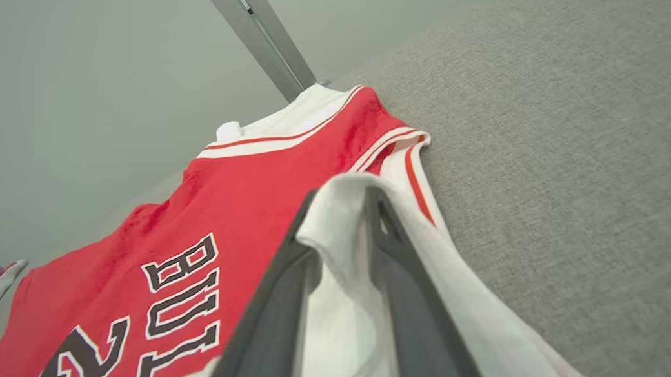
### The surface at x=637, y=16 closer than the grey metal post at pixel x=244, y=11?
Yes

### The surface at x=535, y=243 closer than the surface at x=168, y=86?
Yes

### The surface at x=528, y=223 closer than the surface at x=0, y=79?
Yes

